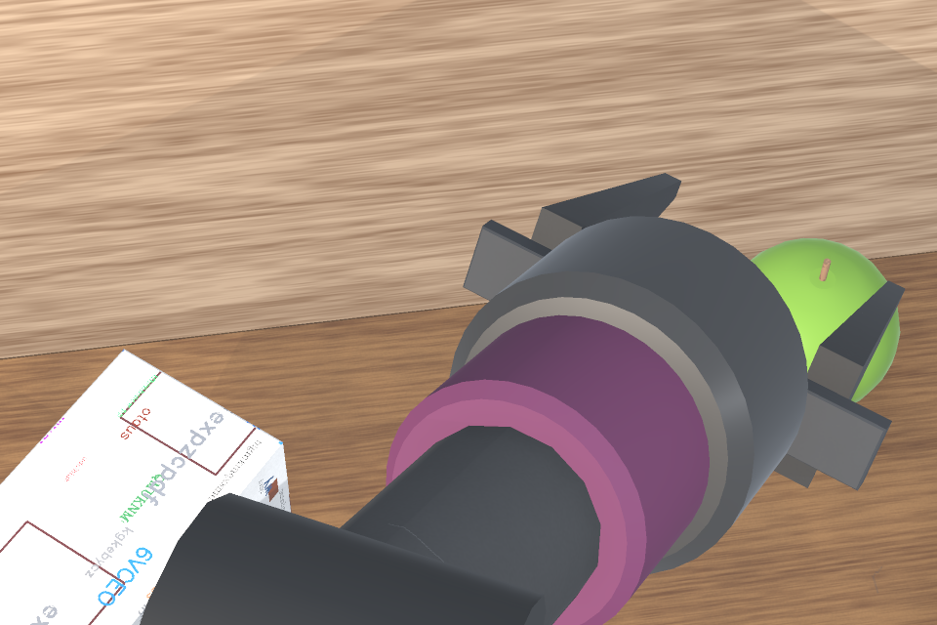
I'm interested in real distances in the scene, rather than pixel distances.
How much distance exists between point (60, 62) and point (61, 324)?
0.195 meters

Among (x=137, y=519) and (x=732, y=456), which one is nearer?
(x=732, y=456)

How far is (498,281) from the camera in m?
0.492

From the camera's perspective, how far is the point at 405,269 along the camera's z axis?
39.65 inches

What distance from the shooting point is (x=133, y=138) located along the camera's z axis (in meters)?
0.893

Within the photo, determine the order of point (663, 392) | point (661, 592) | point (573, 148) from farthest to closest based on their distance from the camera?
point (573, 148) > point (661, 592) > point (663, 392)

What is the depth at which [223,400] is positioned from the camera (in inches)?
28.56

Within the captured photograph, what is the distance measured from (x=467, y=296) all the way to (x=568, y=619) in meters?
0.634

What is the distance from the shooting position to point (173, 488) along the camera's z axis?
0.615m

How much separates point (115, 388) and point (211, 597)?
318mm

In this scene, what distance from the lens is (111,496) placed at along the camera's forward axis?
2.010ft

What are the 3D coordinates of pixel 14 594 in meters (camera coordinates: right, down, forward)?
(-0.137, 0.085, 0.593)

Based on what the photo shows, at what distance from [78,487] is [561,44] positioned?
36.2 centimetres

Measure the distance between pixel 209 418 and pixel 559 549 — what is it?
0.889ft

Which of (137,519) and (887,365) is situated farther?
(887,365)

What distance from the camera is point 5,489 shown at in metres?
0.614

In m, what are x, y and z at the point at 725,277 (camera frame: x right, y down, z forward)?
(0.058, -0.008, 0.442)

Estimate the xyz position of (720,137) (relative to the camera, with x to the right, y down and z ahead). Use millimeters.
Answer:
(123, -85, 957)

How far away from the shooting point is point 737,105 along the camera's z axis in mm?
939

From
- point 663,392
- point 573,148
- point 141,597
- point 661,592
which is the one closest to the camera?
point 663,392

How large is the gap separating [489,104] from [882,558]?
0.316 m

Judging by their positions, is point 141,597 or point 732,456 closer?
point 732,456

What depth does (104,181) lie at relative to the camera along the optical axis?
0.915m
